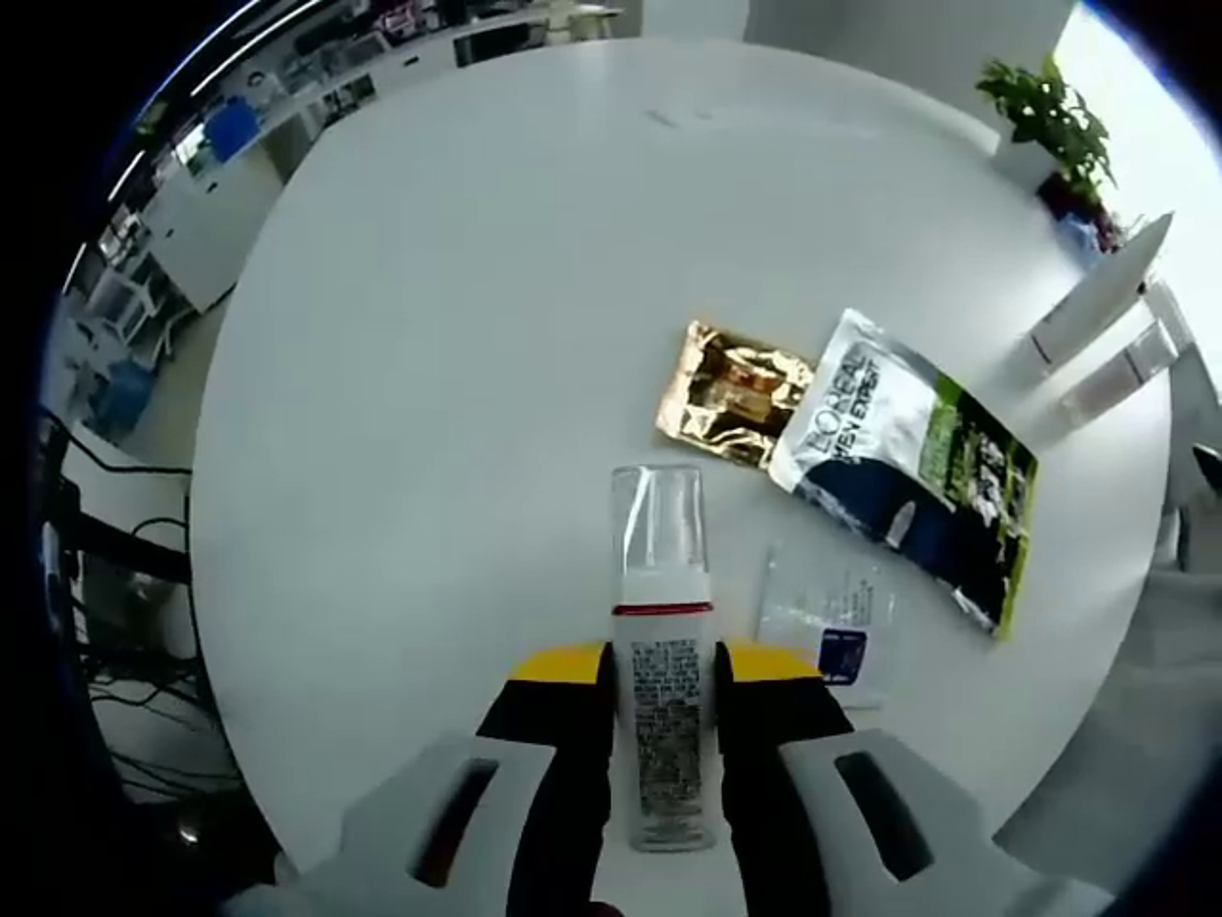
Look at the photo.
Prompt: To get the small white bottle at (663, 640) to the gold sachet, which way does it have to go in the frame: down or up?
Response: up

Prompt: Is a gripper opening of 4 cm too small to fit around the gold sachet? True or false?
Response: True

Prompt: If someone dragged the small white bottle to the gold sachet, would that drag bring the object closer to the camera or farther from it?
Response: farther

